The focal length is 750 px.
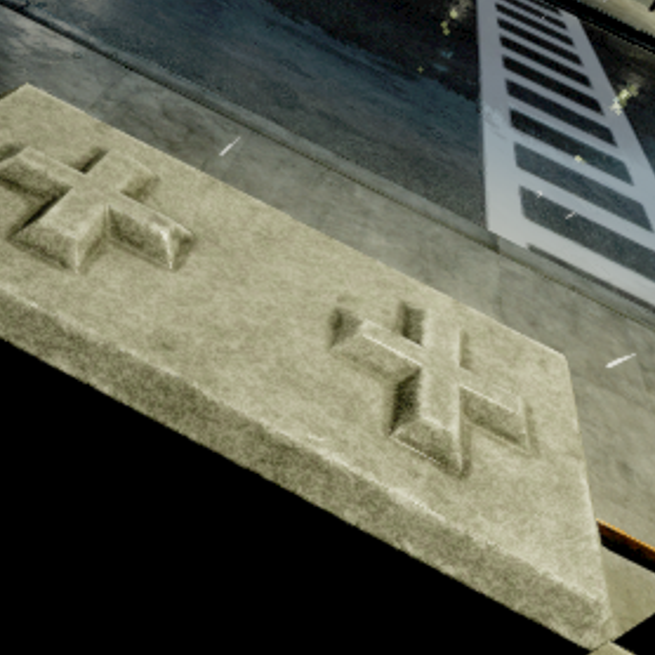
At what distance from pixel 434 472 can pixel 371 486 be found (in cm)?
19

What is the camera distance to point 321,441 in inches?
67.4

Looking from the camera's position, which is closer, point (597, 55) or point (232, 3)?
point (232, 3)

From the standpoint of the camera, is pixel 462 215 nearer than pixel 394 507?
No

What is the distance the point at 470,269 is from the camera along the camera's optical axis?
6.74m

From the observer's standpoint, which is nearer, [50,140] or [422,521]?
[422,521]

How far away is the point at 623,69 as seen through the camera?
17.3 metres

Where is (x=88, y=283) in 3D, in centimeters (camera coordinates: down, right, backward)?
(-10, -56, -170)

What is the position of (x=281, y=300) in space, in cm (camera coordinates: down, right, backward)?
(-8, -13, -201)

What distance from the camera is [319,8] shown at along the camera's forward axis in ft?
37.6

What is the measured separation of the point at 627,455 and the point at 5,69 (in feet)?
18.0

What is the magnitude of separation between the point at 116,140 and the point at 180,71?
596 cm

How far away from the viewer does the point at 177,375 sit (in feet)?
5.36

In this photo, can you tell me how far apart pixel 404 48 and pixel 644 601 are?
358 inches

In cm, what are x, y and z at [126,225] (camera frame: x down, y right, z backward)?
(-26, -52, -186)

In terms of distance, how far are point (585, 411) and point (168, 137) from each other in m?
3.78

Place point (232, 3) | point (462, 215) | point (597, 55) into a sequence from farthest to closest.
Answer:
point (597, 55)
point (232, 3)
point (462, 215)

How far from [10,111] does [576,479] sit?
181cm

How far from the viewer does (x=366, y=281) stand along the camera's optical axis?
7.42 feet

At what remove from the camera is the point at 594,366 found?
6.50 metres

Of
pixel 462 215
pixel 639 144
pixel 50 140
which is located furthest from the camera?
pixel 639 144

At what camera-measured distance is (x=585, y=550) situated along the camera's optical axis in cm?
188

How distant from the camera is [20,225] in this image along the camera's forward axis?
1721 millimetres
